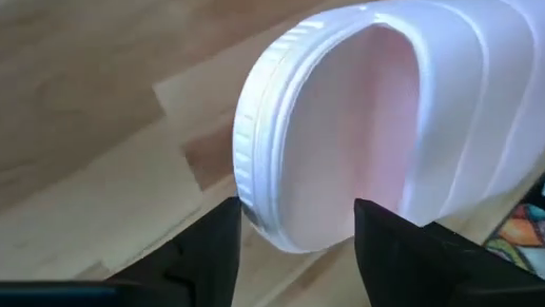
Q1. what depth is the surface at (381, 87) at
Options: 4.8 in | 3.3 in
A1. 4.8 in

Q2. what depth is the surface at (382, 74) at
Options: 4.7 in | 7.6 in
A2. 4.7 in

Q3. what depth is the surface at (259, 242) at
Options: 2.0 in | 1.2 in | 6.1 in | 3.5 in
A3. 6.1 in

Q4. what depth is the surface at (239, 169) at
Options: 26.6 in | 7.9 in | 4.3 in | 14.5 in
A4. 4.3 in

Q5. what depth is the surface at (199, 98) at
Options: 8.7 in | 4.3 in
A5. 4.3 in

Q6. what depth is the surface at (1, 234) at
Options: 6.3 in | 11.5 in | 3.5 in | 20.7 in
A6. 3.5 in

